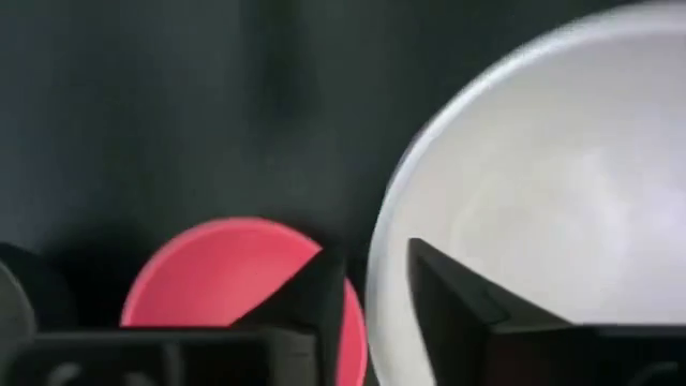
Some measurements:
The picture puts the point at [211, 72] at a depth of 0.291 metres.
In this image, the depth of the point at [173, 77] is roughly 0.292 metres.
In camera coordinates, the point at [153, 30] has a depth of 0.296 metres.
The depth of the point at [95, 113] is 0.294 metres.
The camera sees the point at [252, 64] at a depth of 0.289 metres.
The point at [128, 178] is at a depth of 0.289 metres.
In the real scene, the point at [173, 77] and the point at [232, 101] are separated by 0.056 metres, point to point.
